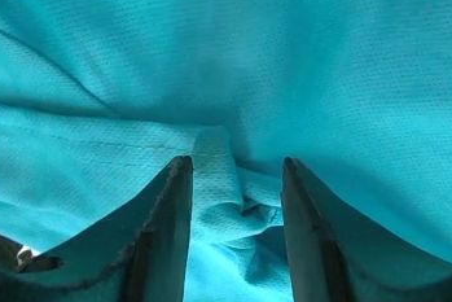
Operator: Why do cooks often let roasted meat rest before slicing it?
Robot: Resting helps the meat hold on to more of its juices when it's cut.
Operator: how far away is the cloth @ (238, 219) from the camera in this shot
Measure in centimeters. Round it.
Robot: 17 centimeters
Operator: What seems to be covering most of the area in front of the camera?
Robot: Teal, finely textured fabric with folds and wrinkles fills nearly the whole view.
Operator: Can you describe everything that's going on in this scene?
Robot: A close-up view shows turquoise fabric with a fine texture, smooth in the upper right and bunched into folds lower down. Two dark gripper fingers come in from the bottom edge, on either side of a raised fold. A small dark and pale patch shows at the lower left corner.
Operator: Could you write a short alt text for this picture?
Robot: Two dark gripper fingers reach toward a fold in rumpled turquoise fabric.
